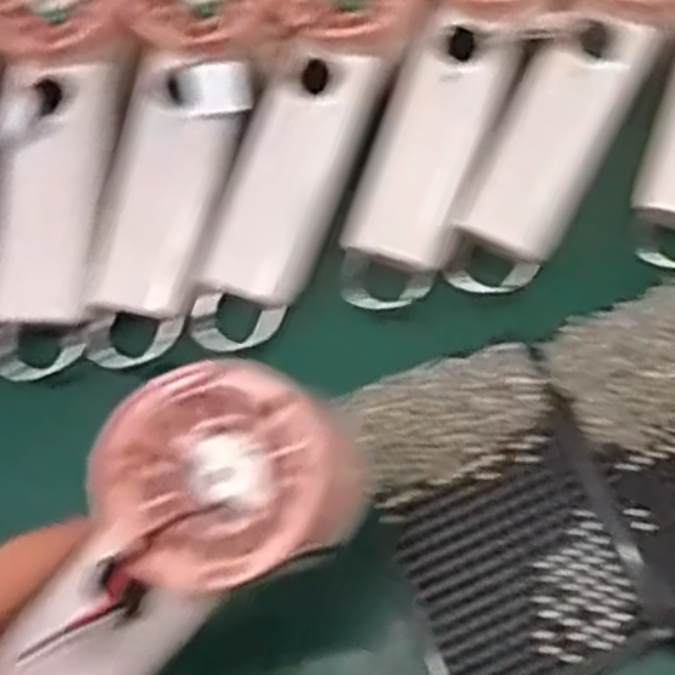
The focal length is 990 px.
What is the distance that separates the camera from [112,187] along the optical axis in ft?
1.47

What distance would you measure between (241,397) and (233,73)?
198mm

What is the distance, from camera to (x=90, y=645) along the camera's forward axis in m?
0.29

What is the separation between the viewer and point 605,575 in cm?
37.1

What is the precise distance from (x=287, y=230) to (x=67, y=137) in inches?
4.10

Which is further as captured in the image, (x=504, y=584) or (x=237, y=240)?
(x=237, y=240)

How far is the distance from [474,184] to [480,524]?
147 millimetres

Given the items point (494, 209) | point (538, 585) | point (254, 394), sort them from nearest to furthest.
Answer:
1. point (254, 394)
2. point (538, 585)
3. point (494, 209)

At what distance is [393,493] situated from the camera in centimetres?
39.3

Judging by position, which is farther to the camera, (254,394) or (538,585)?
(538,585)

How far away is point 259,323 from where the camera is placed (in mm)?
431

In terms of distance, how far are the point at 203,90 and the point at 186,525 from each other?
220mm

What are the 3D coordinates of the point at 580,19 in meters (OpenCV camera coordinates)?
(0.105, -0.137, 0.428)

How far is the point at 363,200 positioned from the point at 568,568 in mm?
178

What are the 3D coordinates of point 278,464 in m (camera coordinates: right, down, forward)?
(-0.016, 0.037, 0.286)

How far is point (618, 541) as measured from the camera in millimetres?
372

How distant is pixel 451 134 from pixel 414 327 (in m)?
0.09

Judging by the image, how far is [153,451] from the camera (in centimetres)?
29.3

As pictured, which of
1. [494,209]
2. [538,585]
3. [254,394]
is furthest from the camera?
[494,209]

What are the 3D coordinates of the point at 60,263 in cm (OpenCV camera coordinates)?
(-11.7, -3.1, 44.4)

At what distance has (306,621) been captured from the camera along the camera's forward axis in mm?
430

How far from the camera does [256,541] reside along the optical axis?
0.28 meters
